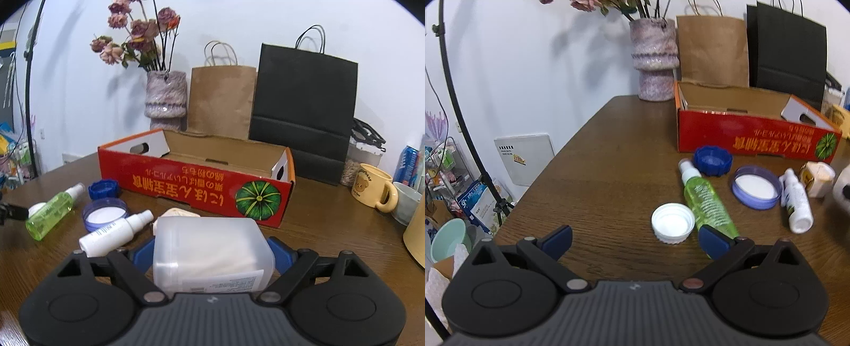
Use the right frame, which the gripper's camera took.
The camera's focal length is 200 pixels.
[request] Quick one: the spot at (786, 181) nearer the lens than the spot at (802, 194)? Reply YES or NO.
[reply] NO
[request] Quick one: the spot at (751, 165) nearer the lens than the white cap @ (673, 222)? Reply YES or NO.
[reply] NO
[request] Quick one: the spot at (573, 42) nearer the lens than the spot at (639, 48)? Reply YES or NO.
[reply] NO
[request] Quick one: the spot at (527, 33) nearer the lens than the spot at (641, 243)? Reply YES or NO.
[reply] NO
